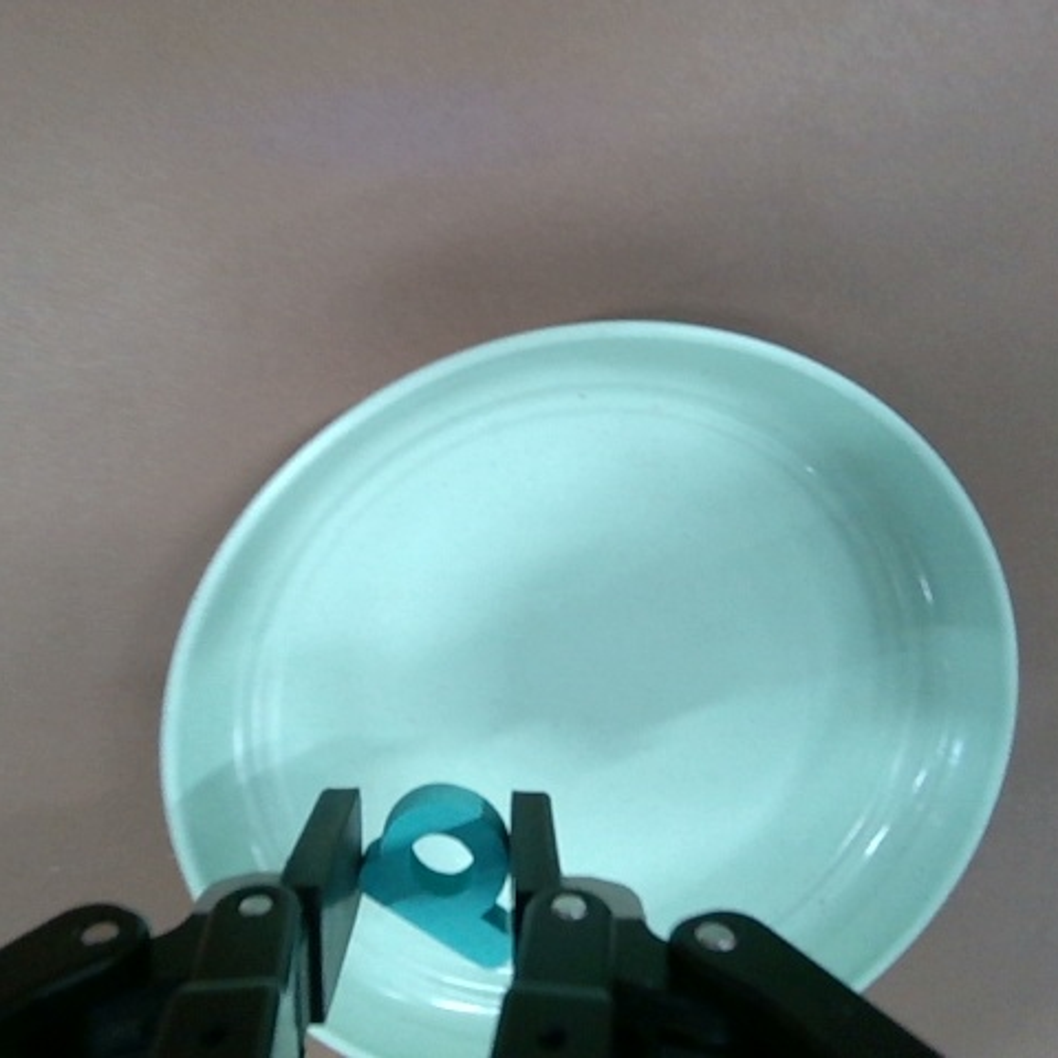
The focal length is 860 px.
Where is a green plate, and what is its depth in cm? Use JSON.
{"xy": [649, 574], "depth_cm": 20.5}
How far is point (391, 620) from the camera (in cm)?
20.1
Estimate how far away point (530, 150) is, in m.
0.182
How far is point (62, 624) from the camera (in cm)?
19.9
